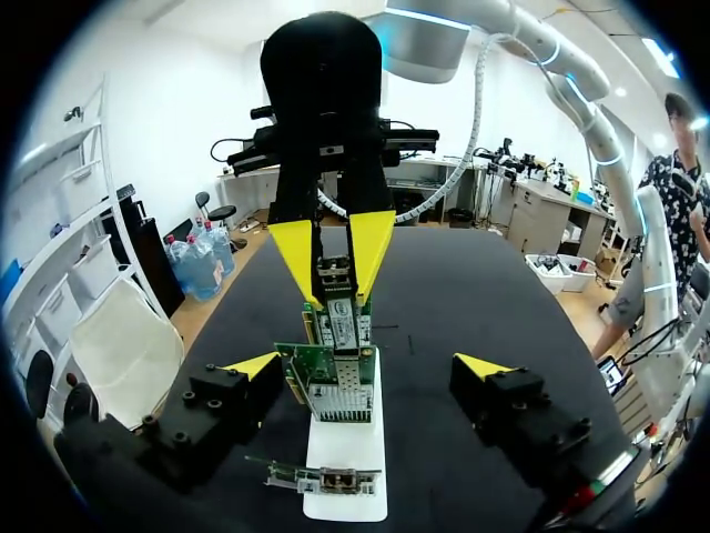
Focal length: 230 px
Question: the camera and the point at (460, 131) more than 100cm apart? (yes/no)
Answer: Yes.

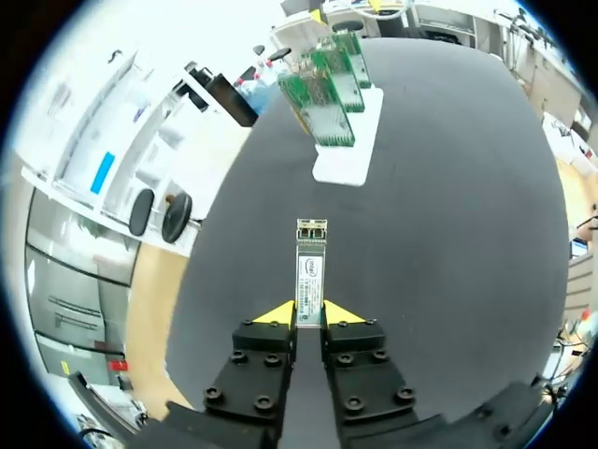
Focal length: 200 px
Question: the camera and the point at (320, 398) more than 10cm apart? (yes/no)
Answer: Yes.

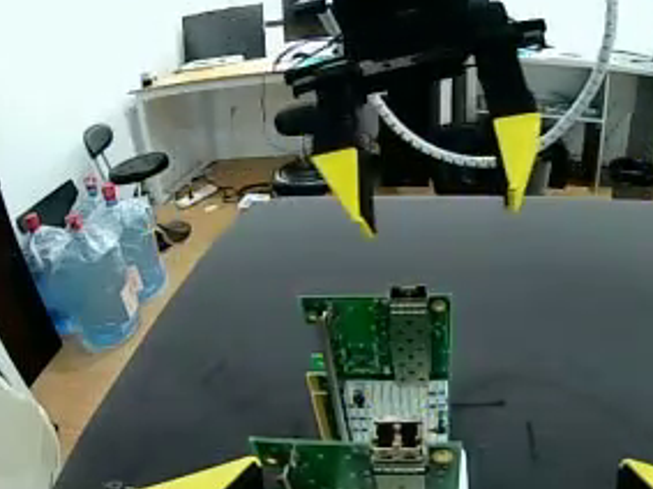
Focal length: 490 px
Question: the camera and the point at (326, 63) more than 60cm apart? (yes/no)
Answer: No.

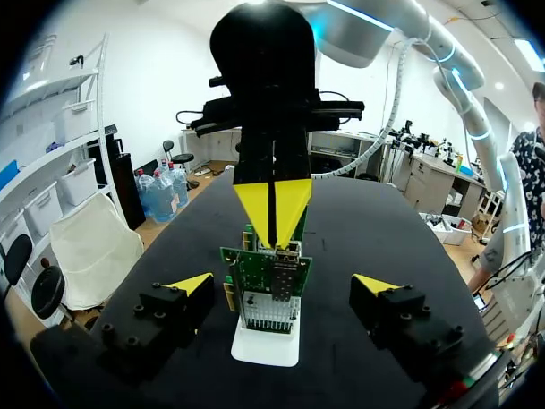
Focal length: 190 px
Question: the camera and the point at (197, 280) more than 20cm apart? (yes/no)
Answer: No.

